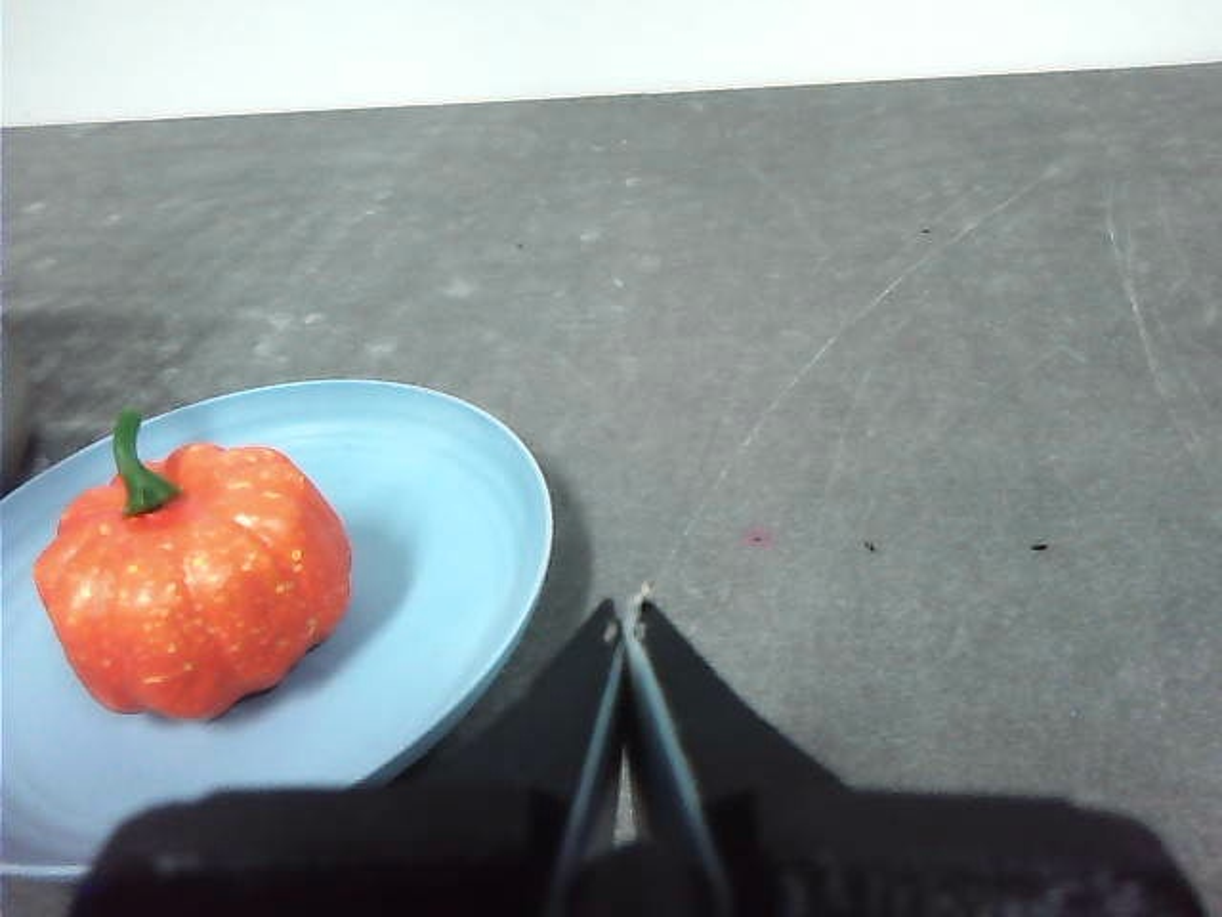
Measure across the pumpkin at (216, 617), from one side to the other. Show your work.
Physical size ≈ 5.7 cm
Opposite edges: (165, 507), (252, 694)
Size in the image = √((252 - 165)² + (694 - 507)²) = 206 px
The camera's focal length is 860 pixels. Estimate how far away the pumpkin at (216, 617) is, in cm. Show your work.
Depth = focal length × physical size / size in the image = 860 × 5.7 / 206 = 23.8 cm
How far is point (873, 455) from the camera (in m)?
0.325
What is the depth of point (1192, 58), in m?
0.665
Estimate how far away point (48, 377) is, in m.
0.419
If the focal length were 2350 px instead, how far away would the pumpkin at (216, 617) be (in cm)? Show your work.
Depth = focal length × physical size / size in the image = 2350 × 5.7 / 206 = 65.0 cm
